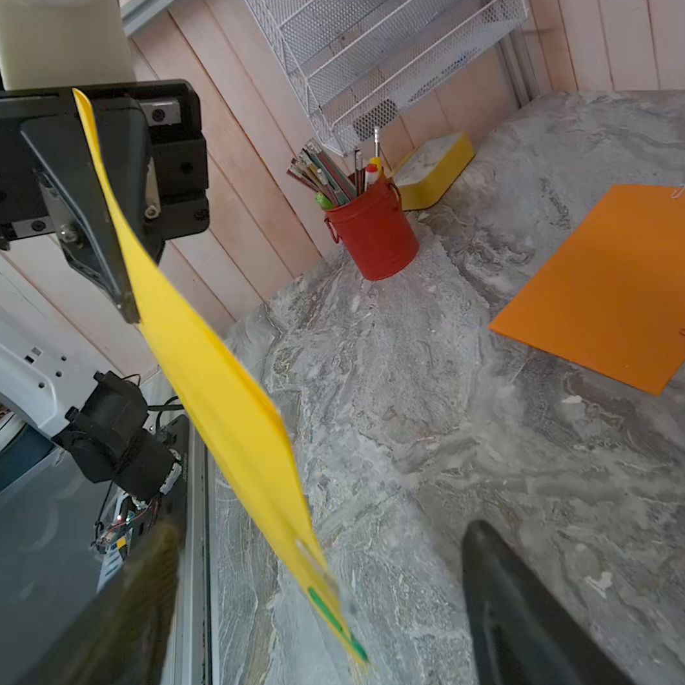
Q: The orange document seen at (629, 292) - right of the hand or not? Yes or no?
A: Yes
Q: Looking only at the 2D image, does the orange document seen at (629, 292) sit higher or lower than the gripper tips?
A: Higher
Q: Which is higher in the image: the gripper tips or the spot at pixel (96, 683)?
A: The gripper tips
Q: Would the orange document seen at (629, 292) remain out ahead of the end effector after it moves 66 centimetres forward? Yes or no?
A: No
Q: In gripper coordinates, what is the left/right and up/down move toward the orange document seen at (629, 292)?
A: Right: 25.6 centimetres, then down: 6.8 centimetres
